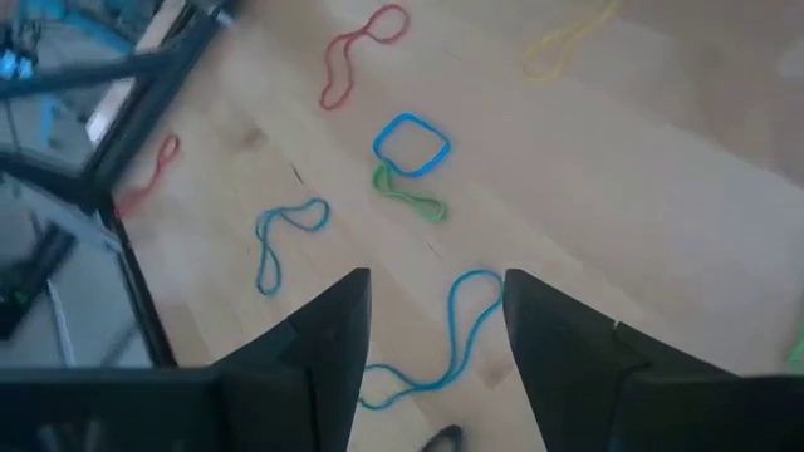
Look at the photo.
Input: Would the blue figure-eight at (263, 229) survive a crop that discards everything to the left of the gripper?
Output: no
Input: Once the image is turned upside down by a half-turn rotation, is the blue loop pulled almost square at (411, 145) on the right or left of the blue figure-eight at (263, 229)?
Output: left
